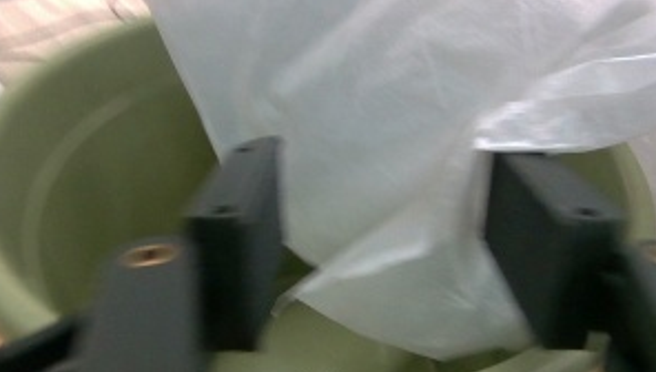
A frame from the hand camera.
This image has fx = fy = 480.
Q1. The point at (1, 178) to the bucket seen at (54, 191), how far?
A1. 0.034 meters

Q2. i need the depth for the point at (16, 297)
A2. 0.107 meters

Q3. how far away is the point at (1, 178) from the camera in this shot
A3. 0.148 meters

